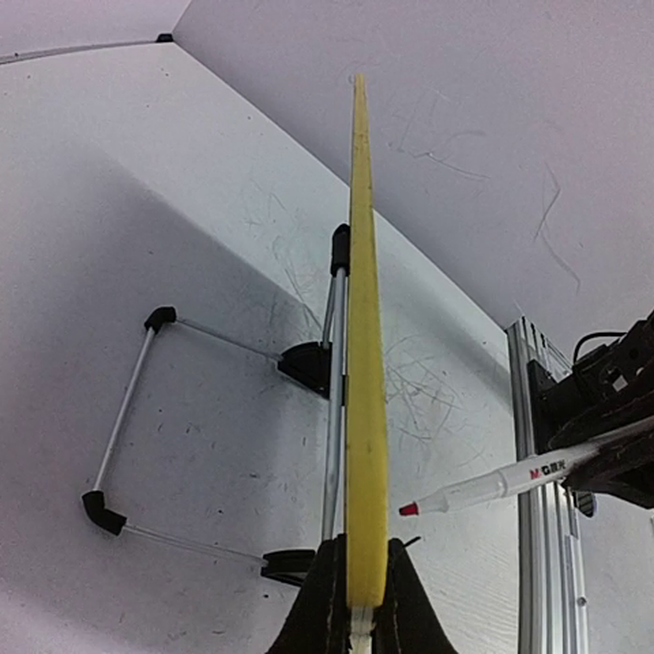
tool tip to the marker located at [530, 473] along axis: 3.8 centimetres.
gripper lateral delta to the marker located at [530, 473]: Right by 5.1 centimetres.
